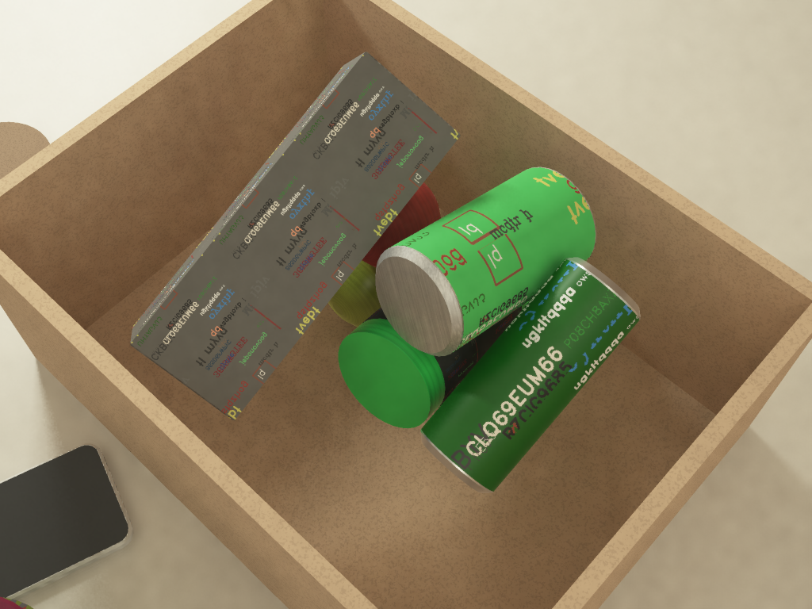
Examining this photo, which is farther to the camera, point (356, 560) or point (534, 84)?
point (534, 84)

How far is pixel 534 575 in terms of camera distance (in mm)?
657

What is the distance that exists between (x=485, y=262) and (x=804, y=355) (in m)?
0.313

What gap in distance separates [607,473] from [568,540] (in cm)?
5.4

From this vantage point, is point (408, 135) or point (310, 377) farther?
point (310, 377)

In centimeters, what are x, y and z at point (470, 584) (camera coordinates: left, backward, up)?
(-4.1, -65.4, -17.6)

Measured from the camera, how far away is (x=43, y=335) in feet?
2.021

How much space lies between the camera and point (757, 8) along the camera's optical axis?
2.992 feet

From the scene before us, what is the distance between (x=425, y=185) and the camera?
664 millimetres

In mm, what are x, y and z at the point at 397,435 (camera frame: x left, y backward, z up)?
(6, -705, -89)

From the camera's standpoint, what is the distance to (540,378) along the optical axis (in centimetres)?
55.5

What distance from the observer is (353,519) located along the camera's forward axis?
0.675 meters

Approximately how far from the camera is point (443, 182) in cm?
77.0

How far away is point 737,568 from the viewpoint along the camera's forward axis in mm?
663

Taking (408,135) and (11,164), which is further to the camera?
(11,164)

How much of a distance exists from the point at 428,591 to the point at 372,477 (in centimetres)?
8.3

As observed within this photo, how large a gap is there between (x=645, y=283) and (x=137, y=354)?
1.160 ft

